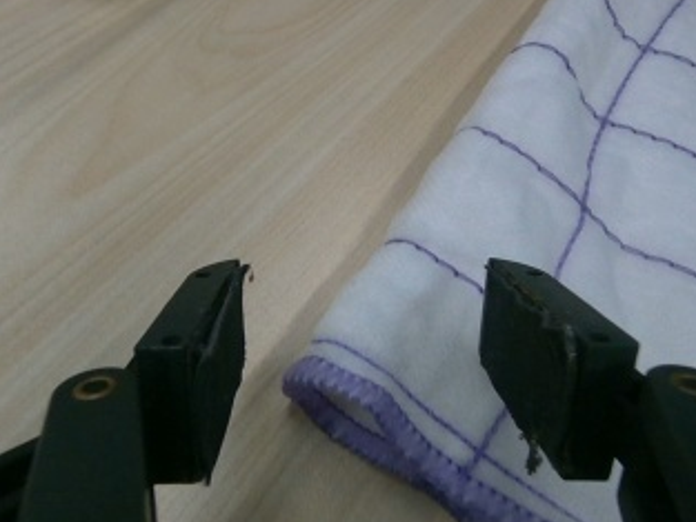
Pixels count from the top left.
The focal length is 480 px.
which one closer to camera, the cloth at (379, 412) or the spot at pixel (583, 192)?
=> the cloth at (379, 412)
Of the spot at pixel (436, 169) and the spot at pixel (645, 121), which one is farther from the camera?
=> the spot at pixel (645, 121)
